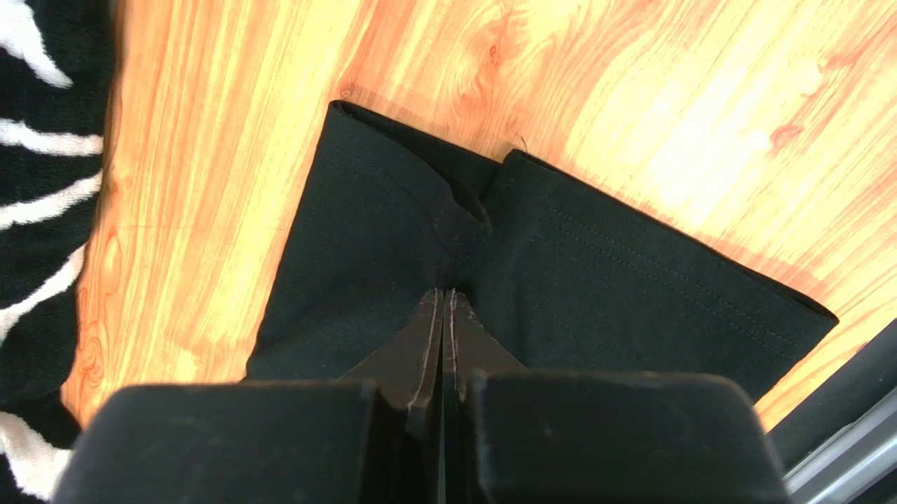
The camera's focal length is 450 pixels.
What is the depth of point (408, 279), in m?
0.227
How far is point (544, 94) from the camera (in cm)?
19.2
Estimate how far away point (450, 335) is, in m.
0.102
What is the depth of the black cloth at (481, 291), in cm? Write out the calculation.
True size ≈ 24.1 cm
Endpoints: (288, 237), (782, 375)
Size in pixels = √((782 − 288)² + (375 − 237)²) = 513 px
Distance = focal length × true size / size in pixels = 450 × 24.1 / 513 = 21.1 cm
